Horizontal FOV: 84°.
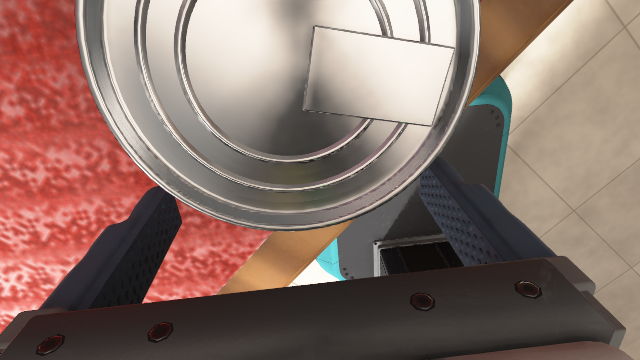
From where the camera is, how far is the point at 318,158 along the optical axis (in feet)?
0.225

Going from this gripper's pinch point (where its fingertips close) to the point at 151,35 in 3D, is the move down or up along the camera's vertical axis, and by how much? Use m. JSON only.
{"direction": "up", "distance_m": 0.028}

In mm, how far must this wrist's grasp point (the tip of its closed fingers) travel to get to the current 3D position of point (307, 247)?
64

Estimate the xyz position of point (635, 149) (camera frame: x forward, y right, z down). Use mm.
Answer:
(1049, 923, -89)

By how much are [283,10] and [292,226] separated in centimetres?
3.9

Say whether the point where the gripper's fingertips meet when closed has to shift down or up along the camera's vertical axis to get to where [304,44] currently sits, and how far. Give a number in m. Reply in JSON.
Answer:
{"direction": "up", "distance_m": 0.027}

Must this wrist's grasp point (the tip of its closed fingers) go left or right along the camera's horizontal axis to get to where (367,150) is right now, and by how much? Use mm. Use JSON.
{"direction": "right", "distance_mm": 19}

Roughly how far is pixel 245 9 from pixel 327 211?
0.040 meters

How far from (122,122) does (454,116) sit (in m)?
0.058

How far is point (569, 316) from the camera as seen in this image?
6.3cm

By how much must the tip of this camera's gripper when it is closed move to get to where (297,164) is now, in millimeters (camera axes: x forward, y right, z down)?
(-94, 5, -8)

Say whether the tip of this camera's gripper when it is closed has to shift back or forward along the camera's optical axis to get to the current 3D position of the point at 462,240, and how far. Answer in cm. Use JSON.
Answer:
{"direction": "back", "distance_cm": 4.0}

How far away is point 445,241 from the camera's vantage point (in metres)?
0.789

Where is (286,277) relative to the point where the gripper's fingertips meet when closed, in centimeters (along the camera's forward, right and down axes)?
(6.4, -1.2, 5.7)

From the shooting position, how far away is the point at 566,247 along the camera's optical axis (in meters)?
1.199

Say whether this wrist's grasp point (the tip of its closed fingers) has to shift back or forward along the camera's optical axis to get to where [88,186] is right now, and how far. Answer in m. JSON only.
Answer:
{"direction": "forward", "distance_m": 0.019}

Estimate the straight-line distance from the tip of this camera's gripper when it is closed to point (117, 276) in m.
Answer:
0.079

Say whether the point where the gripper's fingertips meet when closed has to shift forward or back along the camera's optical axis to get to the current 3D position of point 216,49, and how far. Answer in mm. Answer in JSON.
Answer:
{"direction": "back", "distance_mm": 104}

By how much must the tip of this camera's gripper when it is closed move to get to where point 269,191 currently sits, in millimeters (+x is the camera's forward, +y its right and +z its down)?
(-92, -1, -2)

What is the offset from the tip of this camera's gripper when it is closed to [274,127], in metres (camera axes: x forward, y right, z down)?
(-0.098, 0.001, -0.014)
